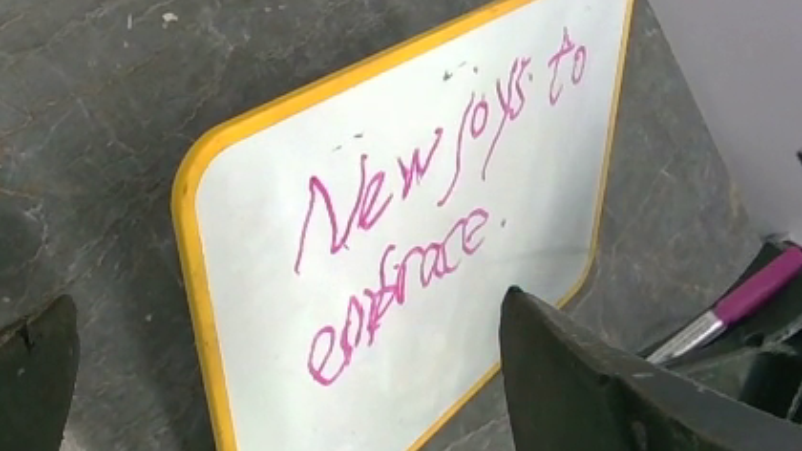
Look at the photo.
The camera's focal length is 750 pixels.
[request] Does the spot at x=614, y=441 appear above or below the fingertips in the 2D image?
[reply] below
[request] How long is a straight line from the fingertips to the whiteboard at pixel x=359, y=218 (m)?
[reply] 0.13 meters
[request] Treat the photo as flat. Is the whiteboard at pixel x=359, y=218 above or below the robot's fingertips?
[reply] above
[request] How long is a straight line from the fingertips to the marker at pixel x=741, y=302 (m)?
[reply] 0.28 meters
